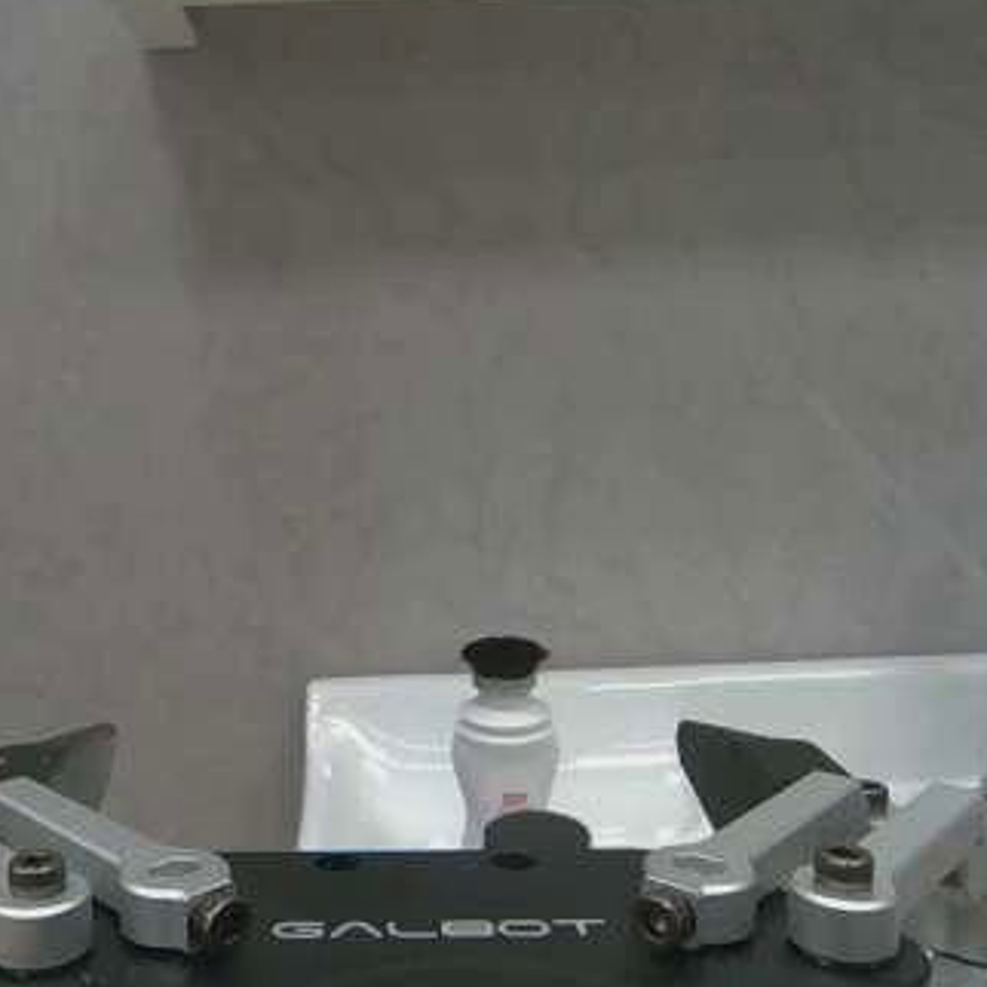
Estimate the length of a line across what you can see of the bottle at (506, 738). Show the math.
Actual span ~ 4.0 cm
Opposite edges: (455, 738), (556, 738)
Apparent span = 556 - 455 = 101 px
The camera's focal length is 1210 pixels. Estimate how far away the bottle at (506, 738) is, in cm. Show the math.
Depth = focal length * actual span / apparent span = 1210 * 4.0 / 101 = 47.9 cm
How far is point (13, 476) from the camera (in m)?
0.697
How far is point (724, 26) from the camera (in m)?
0.657
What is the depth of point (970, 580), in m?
0.700
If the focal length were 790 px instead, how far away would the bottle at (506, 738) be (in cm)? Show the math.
Depth = focal length * actual span / apparent span = 790 * 4.0 / 101 = 31.3 cm
